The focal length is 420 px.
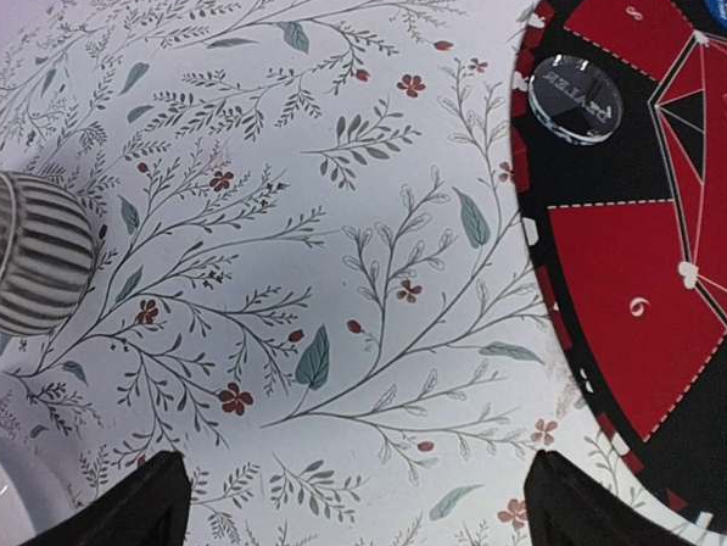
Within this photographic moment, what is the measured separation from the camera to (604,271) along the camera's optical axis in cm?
19.9

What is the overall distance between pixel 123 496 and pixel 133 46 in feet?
1.10

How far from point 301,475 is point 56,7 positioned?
50.9cm

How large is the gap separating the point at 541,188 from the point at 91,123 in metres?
0.32

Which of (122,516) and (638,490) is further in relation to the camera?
(638,490)

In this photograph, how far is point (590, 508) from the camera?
6.4 cm

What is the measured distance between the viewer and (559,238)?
206 mm

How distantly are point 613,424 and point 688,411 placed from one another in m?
0.05

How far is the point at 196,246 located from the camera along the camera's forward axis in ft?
0.75

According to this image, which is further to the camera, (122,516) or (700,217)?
(700,217)

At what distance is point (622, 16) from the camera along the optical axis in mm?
227

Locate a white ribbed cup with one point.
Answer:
[24,250]

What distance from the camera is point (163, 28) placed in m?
0.27

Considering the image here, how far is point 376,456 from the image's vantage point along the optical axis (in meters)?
0.20

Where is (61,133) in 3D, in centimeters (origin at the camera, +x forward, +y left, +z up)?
(26.2, 24.4, 11.2)

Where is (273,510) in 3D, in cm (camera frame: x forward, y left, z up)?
(19.8, 4.8, -12.9)

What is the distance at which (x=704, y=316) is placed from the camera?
0.19 metres

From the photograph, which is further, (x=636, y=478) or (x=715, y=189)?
(x=715, y=189)
